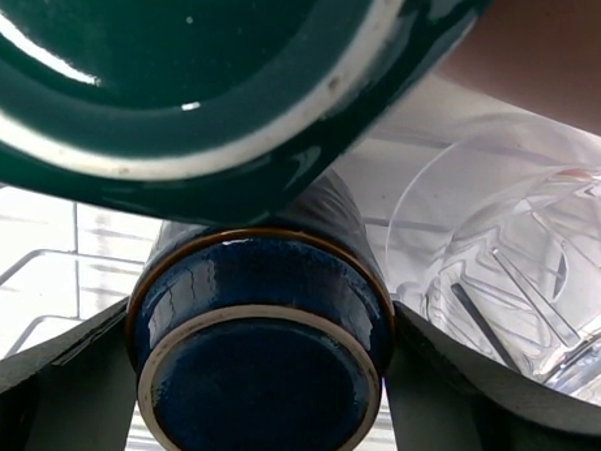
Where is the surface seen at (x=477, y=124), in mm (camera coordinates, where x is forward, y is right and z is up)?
(187, 64, 36)

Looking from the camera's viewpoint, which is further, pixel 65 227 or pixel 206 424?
pixel 65 227

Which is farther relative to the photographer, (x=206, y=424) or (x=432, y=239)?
(x=432, y=239)

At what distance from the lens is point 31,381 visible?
0.269 feet

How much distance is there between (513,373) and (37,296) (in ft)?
0.645

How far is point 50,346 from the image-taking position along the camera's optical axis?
0.332ft

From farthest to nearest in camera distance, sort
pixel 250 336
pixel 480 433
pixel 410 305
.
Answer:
pixel 410 305, pixel 250 336, pixel 480 433

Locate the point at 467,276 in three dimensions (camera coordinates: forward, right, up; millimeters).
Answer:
(218, 71, -22)

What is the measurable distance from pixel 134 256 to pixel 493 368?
15.5 centimetres

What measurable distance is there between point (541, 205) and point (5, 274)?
0.727ft

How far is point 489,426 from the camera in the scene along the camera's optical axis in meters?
0.072

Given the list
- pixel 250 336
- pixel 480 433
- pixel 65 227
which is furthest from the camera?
pixel 65 227

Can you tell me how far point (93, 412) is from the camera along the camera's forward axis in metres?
0.105

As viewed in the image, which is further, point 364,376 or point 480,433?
point 364,376

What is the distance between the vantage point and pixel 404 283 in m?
0.219

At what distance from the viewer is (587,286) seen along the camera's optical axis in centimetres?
22.3

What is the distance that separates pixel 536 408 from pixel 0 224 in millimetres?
201

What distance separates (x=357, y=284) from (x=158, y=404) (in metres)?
0.049

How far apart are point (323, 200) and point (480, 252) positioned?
0.107 metres

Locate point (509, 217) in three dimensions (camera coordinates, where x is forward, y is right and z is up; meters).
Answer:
(0.205, 0.083, 0.003)

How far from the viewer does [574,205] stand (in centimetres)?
20.4

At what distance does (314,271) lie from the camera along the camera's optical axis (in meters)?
0.103

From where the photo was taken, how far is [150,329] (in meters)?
0.105
